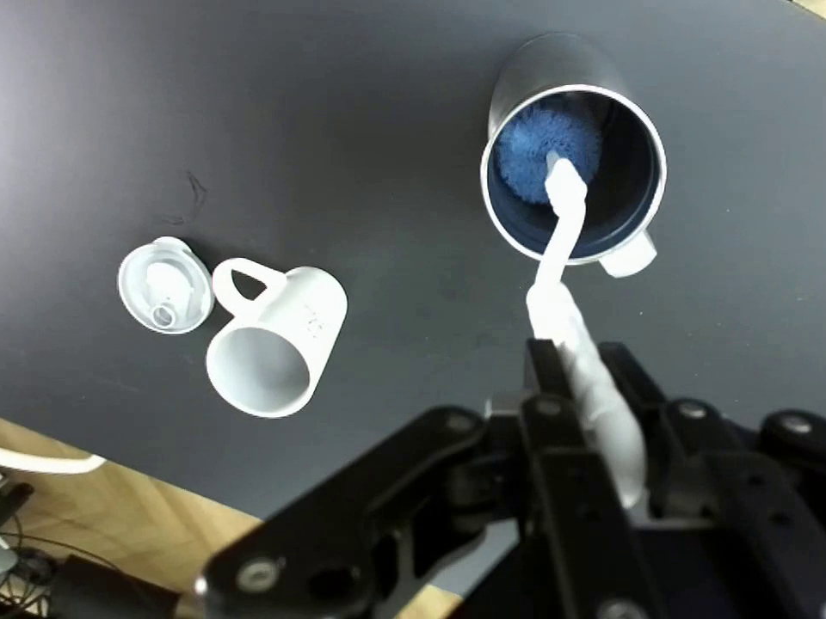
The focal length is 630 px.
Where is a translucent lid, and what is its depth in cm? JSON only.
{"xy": [164, 284], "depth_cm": 58.6}
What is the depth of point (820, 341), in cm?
56.8
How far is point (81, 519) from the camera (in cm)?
190.0
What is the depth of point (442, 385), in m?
0.63
